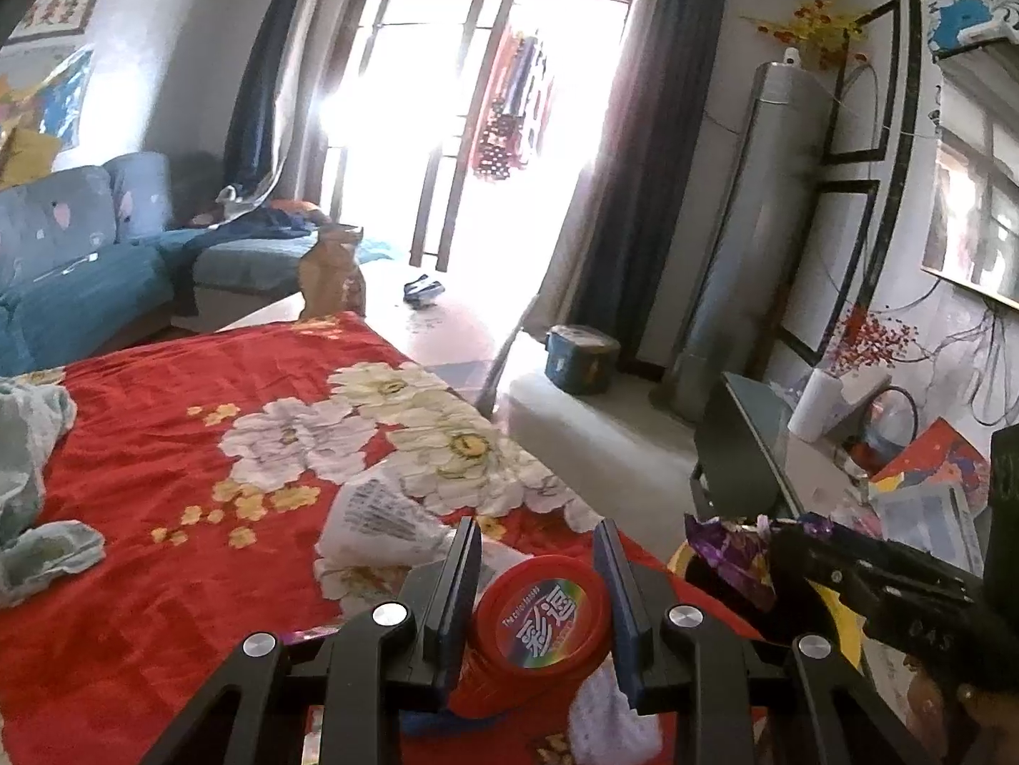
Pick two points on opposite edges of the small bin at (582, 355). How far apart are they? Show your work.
Actual span: about 31.5 cm
Opposite edges: (547, 359), (616, 362)
Apparent span = sqrt((616 - 547)^2 + (362 - 359)^2) = 69 px
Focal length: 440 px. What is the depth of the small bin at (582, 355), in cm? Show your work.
Depth = focal length * actual span / apparent span = 440 * 31.5 / 69 = 200.9 cm
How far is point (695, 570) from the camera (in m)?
0.476
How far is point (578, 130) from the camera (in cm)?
235.4
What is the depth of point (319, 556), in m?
0.284
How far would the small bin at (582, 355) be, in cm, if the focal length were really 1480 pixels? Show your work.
Depth = focal length * actual span / apparent span = 1480 * 31.5 / 69 = 675.7 cm
